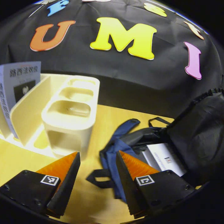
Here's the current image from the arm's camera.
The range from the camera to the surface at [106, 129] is 35.7cm.
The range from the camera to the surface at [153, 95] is 50.6cm.
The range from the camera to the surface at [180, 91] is 47.5cm.
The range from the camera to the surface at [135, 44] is 37.2cm.
